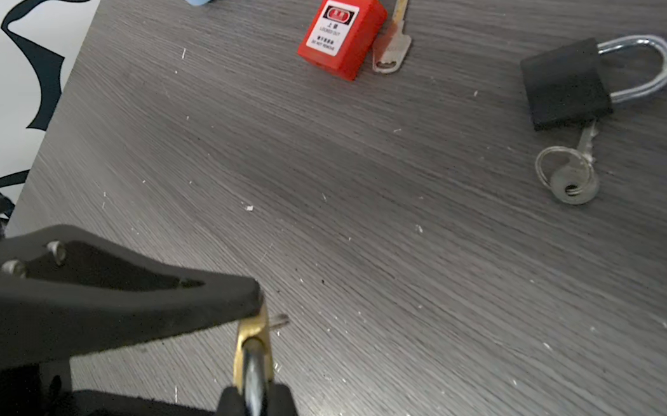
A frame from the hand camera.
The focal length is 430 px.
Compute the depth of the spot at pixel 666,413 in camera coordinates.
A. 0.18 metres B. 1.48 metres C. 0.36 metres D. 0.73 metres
A
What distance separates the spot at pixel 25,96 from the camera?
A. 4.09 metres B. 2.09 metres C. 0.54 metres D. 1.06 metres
C
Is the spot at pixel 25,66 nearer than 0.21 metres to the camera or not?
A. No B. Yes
A
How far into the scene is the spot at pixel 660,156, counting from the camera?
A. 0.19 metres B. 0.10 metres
A
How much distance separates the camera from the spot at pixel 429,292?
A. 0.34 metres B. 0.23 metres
B
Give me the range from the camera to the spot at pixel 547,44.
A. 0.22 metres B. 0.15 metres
A
